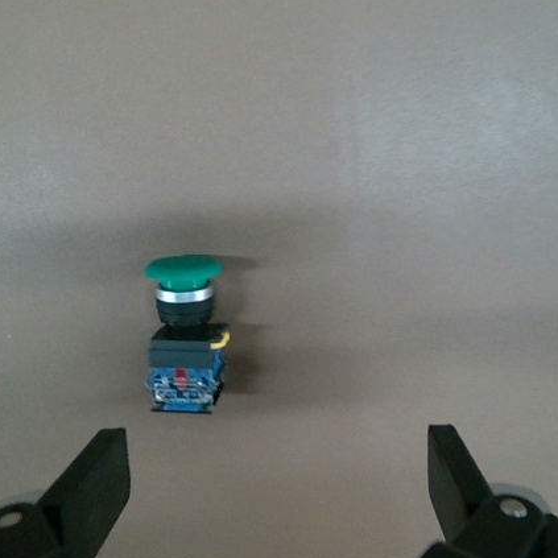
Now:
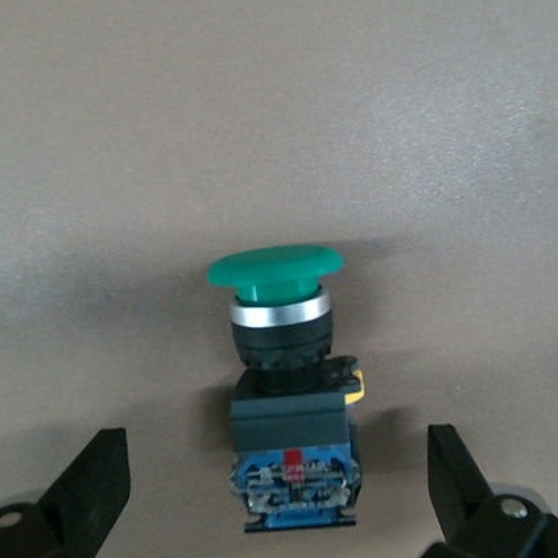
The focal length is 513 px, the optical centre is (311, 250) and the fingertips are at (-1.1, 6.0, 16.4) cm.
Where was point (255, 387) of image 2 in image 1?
[165, 334]
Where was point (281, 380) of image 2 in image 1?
[179, 332]
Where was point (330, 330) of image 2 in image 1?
[210, 306]
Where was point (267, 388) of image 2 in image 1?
[171, 335]
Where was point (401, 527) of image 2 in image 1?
[237, 418]
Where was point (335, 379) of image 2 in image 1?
[211, 334]
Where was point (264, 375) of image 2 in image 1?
[170, 328]
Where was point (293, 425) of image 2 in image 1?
[183, 356]
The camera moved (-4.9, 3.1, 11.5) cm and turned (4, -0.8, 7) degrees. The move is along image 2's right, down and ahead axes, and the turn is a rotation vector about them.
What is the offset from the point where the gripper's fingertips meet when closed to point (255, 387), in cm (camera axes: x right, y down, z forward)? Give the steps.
Match in image 1: (165, 334)
Lens distortion: small
With the camera's turn undone = (165, 334) rotated by (-4, 0.8, -7) degrees = (184, 388)
Shift in x = 184 - 255 = -71 px
Pixels from centre = 184 - 311 = -127 px
Depth = (focal length * move right - pixels from centre * move ahead) / shift = (513 * (-4.9) - (-127) * 11.5) / (-71) = (-2513.7 - (-1460.5)) / (-71) = -1053.2 / (-71) = 14.8 cm
Right of the camera = (x - centre x) * depth / focal length = (255 - 311) * 14.8 / 513 = -1.6 cm
Down from the camera = (y - centre y) * depth / focal length = (387 - 250) * 14.8 / 513 = 4.0 cm
From the fingertips = (right, down, depth) - fingertips = (-1.6, 4.0, 14.8) - (-1.1, 6.0, 16.4) = (-0.5, -2.0, -1.6) cm
Between the fingers? no
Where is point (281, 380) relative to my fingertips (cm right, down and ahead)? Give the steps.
Match in image 1: (179, 332)
Lens distortion: small
With the camera's turn undone = (179, 332) rotated by (-4, 0.8, -7) degrees = (198, 384)
Shift in x = 198 - 281 = -83 px
Pixels from centre = 198 - 311 = -113 px
Depth = (focal length * move right - pixels from centre * move ahead) / shift = (513 * (-4.9) - (-113) * 11.5) / (-83) = (-2513.7 - (-1299.5)) / (-83) = -1214.2 / (-83) = 14.6 cm
Right of the camera = (x - centre x) * depth / focal length = (281 - 311) * 14.6 / 513 = -0.9 cm
Down from the camera = (y - centre y) * depth / focal length = (380 - 250) * 14.6 / 513 = 3.7 cm
From the fingertips = (right, down, depth) - fingertips = (-0.9, 3.7, 14.6) - (-1.1, 6.0, 16.4) = (0.2, -2.3, -1.8) cm
Between the fingers? no
